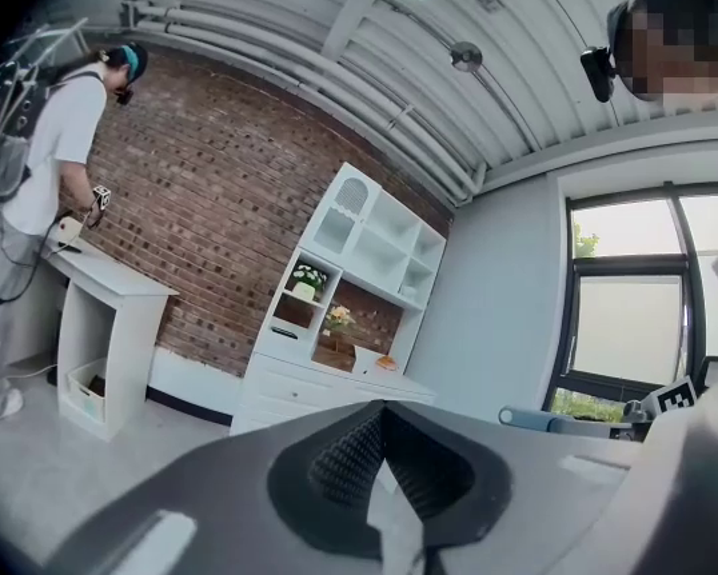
- 3D distance between point [526, 308] and point [218, 291]: 2.05 meters
- point [218, 291] distance from viewpoint: 1.20 meters
- distance from camera to point [463, 227]: 1.95 meters
- measured depth of point [418, 352]: 1.75 meters
- point [423, 175] → point [381, 378] length: 1.86 meters
- larger camera distance point [423, 175] or point [381, 378]: point [423, 175]
- point [526, 308] camera distance: 1.08 meters
